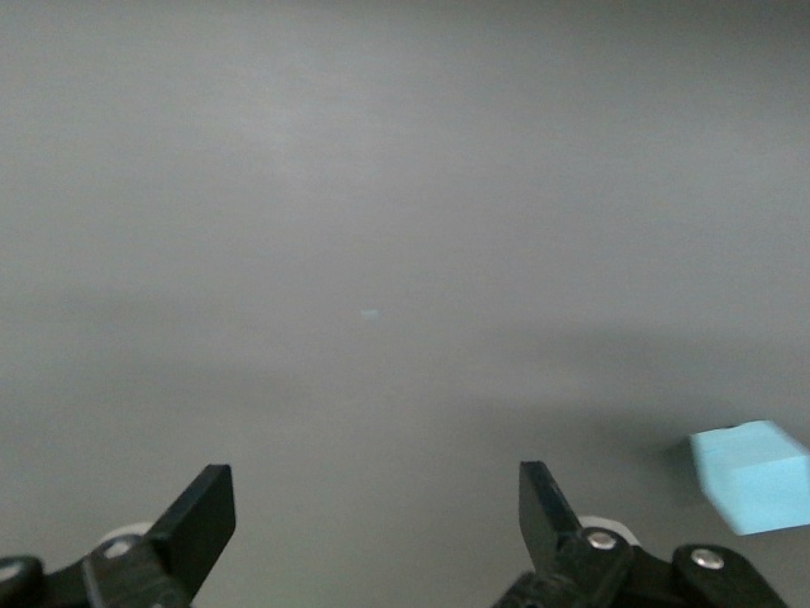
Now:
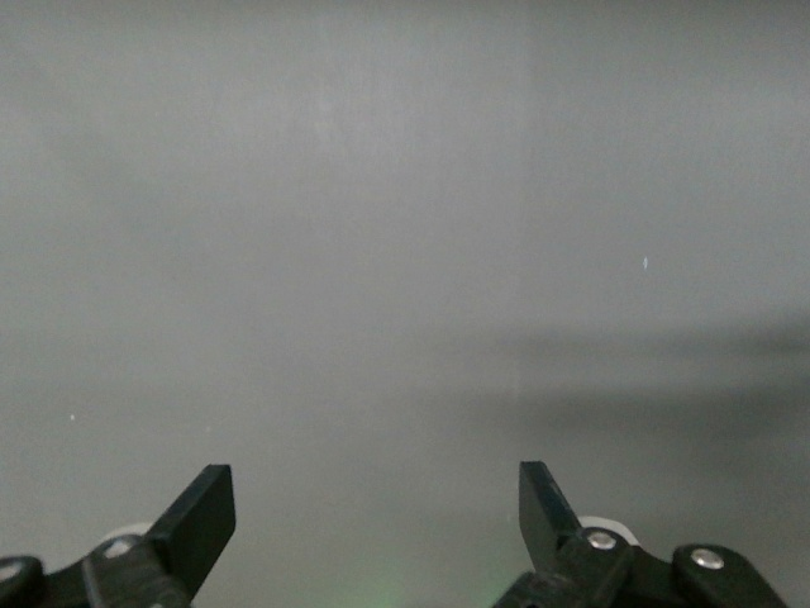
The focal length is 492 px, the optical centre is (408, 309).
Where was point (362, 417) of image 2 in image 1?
[83, 456]
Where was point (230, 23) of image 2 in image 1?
out of view
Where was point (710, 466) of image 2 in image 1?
[452, 548]
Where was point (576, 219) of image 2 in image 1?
[296, 258]
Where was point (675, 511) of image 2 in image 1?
[415, 593]
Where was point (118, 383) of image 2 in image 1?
out of view
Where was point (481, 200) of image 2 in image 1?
[195, 228]
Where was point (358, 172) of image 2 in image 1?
[66, 186]
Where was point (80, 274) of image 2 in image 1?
out of view
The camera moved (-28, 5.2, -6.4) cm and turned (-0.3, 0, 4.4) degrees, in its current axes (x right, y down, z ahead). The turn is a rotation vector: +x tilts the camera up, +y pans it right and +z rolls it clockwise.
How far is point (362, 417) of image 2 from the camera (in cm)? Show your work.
Match in image 1: (83, 456)
Lens distortion: small
Without the rotation = (83, 456) rotated by (0.3, 0, -4.4) degrees = (96, 478)
Shift in x = 96 - 362 = -266 px
Pixels from centre = 96 - 408 = -312 px
Depth = (focal length · move right - pixels from centre · move ahead) / shift = (492 · (-28) - (-312) · (-6.4)) / (-266) = (-13776 - 1996.8) / (-266) = -15772.8 / (-266) = 59.3 cm
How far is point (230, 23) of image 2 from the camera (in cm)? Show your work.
Match in image 1: out of view, so can't triangulate
Depth by eye ≈ 50.8 cm
